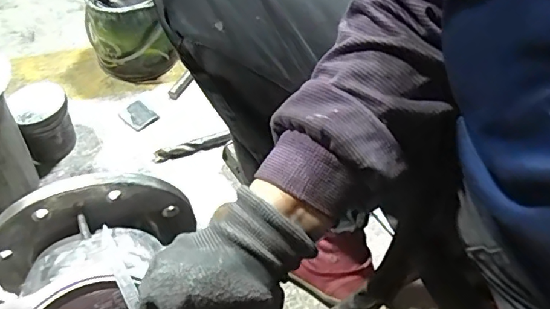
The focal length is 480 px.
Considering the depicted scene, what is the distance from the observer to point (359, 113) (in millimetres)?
309

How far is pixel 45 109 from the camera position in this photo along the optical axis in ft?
2.12

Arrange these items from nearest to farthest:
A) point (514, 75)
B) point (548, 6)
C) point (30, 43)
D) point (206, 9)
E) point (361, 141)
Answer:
point (548, 6) < point (514, 75) < point (361, 141) < point (206, 9) < point (30, 43)

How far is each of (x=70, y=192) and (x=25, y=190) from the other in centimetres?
29.3

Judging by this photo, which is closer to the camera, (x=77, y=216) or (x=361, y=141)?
(x=361, y=141)

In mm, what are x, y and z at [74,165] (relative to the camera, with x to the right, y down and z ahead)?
(-313, 18, 707)

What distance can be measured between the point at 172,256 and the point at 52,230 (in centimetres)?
19.5

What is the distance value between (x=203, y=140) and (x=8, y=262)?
35.8 cm

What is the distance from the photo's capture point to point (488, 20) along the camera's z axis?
227 mm

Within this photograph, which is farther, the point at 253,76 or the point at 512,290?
the point at 253,76

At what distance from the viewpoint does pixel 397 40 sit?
1.024 ft

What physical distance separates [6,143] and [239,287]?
1.416 feet

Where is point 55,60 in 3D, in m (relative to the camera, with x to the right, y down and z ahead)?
(-0.421, -0.180, 0.854)

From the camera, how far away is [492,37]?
0.743 ft

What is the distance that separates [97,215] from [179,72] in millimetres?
478

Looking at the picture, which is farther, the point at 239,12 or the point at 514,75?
the point at 239,12

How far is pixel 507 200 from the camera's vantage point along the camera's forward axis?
25.4cm

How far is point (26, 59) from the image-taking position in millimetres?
845

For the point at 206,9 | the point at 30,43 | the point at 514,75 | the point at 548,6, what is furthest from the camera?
the point at 30,43

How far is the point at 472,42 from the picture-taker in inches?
9.67

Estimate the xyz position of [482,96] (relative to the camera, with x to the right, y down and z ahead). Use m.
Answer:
(0.098, -0.029, 0.247)

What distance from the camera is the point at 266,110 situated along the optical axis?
1.466 feet
